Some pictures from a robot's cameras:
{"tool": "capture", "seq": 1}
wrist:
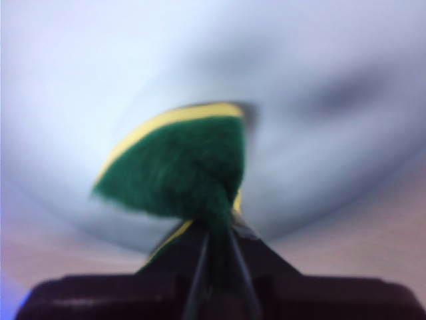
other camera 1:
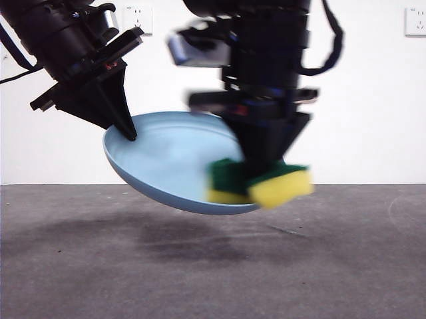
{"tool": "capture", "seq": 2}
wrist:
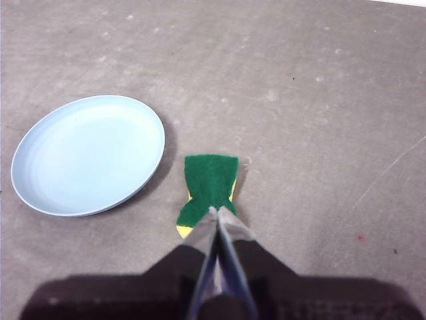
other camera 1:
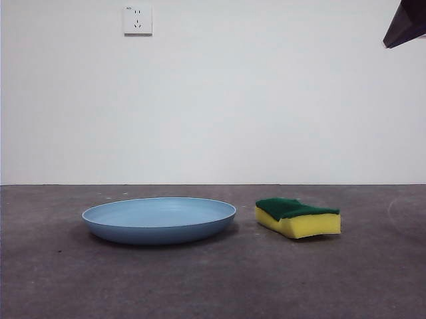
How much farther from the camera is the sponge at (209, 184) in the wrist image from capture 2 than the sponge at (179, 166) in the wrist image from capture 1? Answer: 18.7 centimetres
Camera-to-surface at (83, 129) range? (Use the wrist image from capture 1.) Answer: around 17.7 centimetres
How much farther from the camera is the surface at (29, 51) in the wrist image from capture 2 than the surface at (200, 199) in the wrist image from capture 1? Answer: 44.8 centimetres
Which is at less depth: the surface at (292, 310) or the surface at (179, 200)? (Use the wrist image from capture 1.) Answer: the surface at (292, 310)
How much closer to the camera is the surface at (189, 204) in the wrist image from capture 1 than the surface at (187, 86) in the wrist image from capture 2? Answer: 36.5 centimetres
